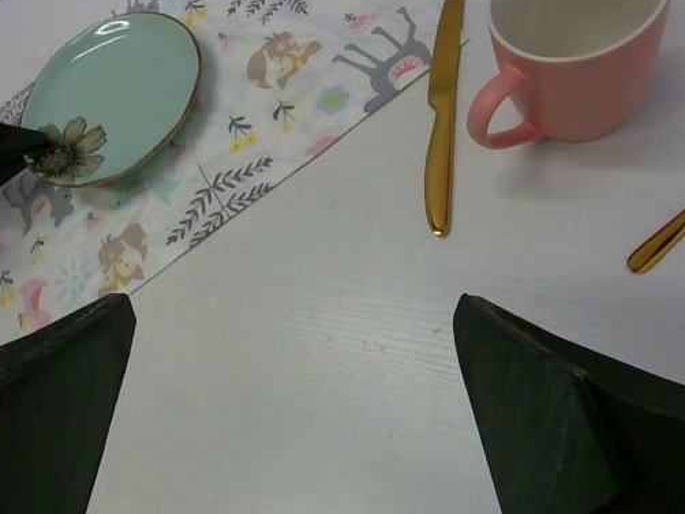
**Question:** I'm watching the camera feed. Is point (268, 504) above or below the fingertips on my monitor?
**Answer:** below

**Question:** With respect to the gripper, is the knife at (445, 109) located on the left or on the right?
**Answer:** right

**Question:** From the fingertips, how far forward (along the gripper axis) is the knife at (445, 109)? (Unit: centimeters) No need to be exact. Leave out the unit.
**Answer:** 23

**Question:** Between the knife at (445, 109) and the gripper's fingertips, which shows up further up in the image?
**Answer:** the knife at (445, 109)

